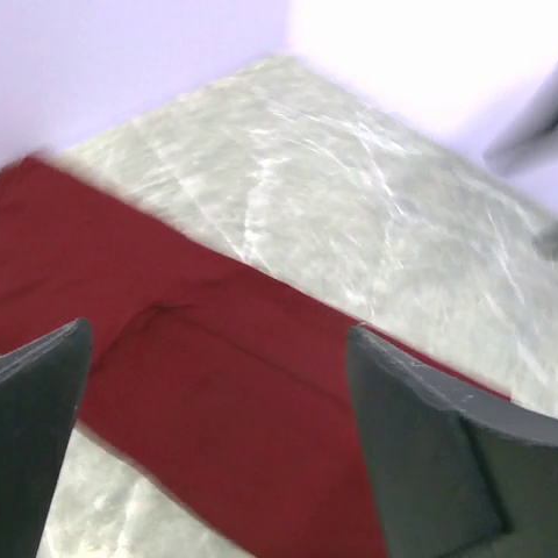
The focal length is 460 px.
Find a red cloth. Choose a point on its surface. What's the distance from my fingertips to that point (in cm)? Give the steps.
Where the fingertips would meet: at (216, 336), depth ≈ 14.9 cm
Red cloth: at (219, 388), depth ≈ 43.9 cm
Forward = object depth - fingertip depth = 43.9 - 14.9 = 29.0 cm
Right of the fingertips ≈ -0.9 cm
Down from the fingertips ≈ 8.5 cm
Straight-line distance = √(forward² + right² + down²) = √(29.0² + (-0.9)² + 8.5²) = 30.2 cm
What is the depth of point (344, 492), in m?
0.396
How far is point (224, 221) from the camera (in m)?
0.571
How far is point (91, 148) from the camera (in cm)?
62.4
